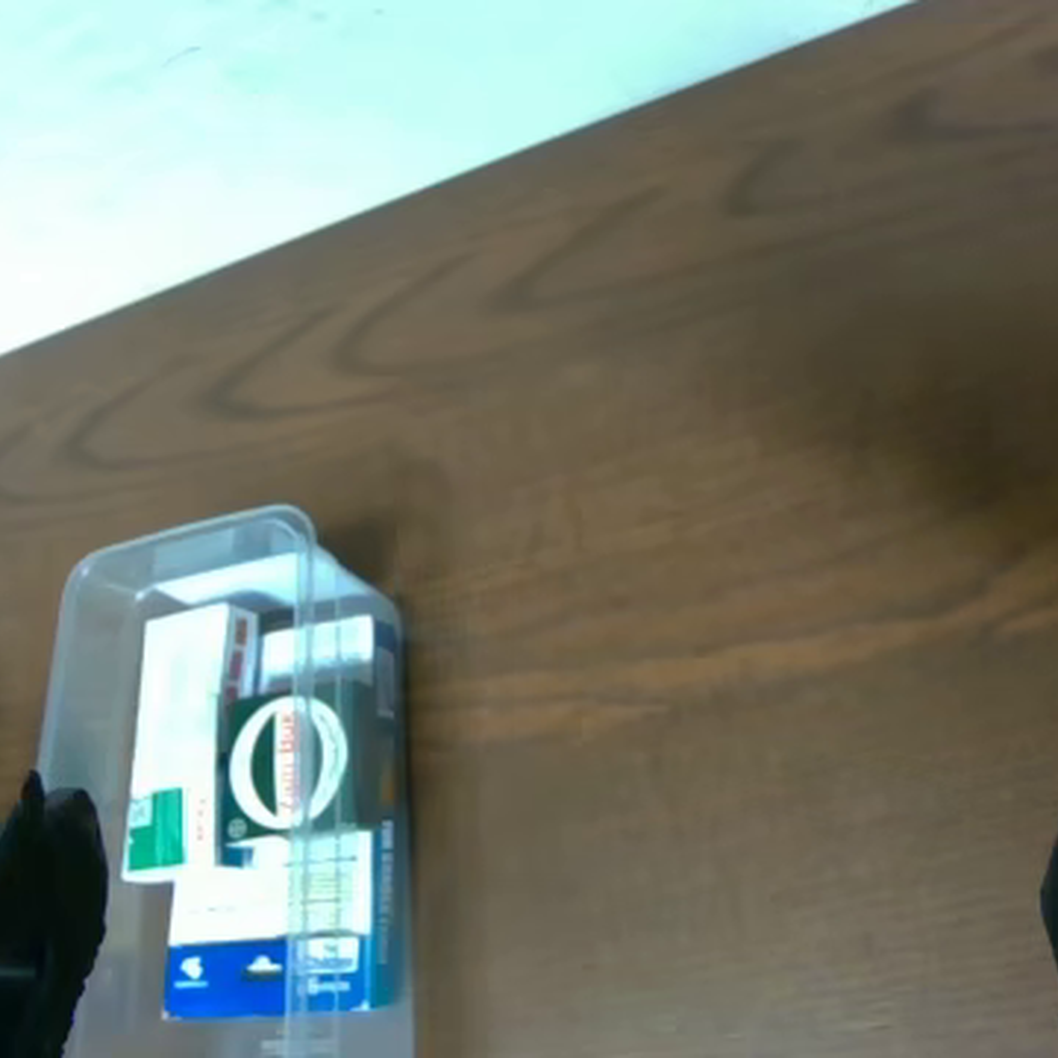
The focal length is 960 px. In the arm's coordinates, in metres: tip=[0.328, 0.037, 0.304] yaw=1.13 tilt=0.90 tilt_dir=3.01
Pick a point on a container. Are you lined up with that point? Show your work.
Container: pixel (245, 559)
Where the gripper would land if lowered vertically: (869, 924)
Offset right in the picture: about -0.249 m
Offset up in the picture: about 0.151 m
Picture right, in the arm's axes = (cos(yaw), sin(yaw)) = (cos(1.13), sin(1.13)) = (0.427, 0.904)
Picture up, in the arm's axes = (-sin(yaw), cos(yaw)) = (-0.904, 0.427)
Move = offset right * picture right + offset up * picture up = -0.249 * (0.427, 0.904) + 0.151 * (-0.904, 0.427) = (-0.243, -0.161) m
Goal = tip + move = (0.328, 0.037) + (-0.243, -0.161) = (0.085, -0.124) m
Length of the move = sqrt((-0.243)^2 + (-0.161)^2) = 0.291 m
Lined up (within 0.02 m)? 0.291 >= 0.02, so no
